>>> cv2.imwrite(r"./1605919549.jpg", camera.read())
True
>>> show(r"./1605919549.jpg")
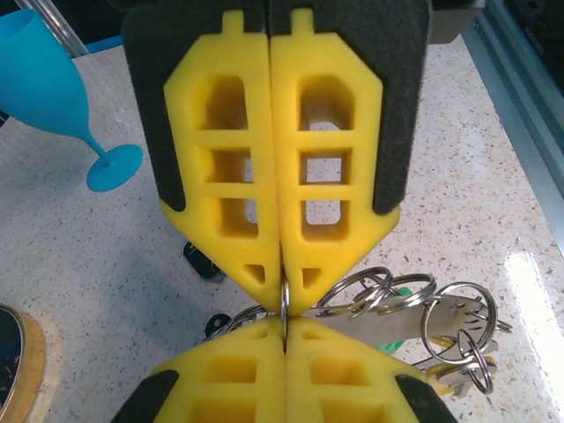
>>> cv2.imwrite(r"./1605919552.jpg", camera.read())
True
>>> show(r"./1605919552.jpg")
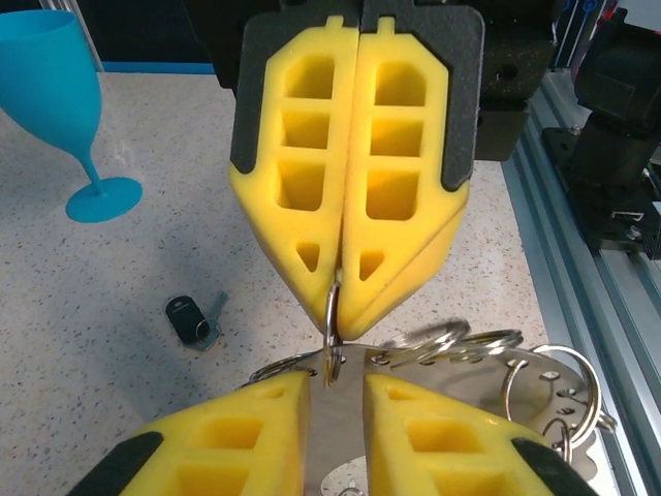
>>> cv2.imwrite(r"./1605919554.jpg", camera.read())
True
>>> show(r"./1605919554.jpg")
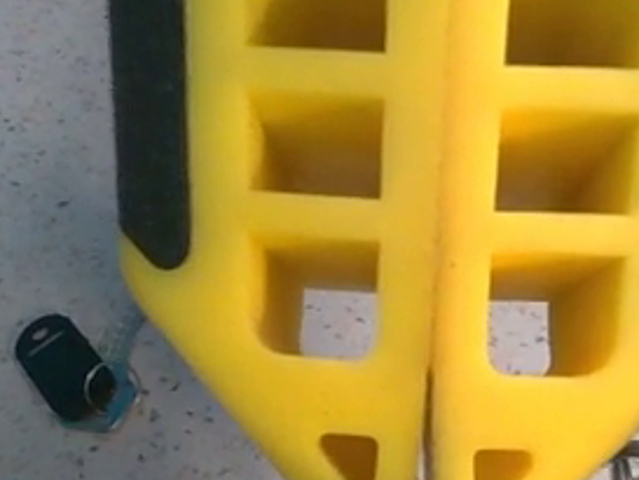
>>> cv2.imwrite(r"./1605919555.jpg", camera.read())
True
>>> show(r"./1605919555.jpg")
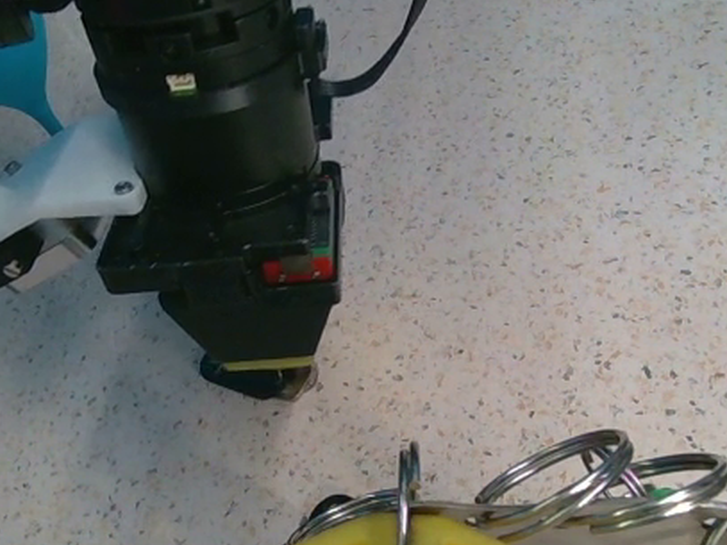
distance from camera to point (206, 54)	173 mm
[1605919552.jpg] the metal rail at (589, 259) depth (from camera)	336 mm
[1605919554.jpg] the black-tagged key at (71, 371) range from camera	301 mm
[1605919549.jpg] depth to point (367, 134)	62 mm
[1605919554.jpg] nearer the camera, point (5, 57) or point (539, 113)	Point (539, 113)
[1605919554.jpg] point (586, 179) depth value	83 mm
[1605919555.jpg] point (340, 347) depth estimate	301 mm
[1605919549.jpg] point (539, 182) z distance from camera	257 mm
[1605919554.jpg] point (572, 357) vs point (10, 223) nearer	Point (572, 357)
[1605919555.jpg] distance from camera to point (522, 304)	285 mm
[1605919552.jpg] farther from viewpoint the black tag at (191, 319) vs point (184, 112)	Point (184, 112)
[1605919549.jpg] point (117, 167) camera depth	405 mm
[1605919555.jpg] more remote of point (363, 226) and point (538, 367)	Point (363, 226)
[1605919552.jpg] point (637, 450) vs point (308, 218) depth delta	151 mm
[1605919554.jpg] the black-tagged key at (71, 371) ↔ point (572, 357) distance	243 mm
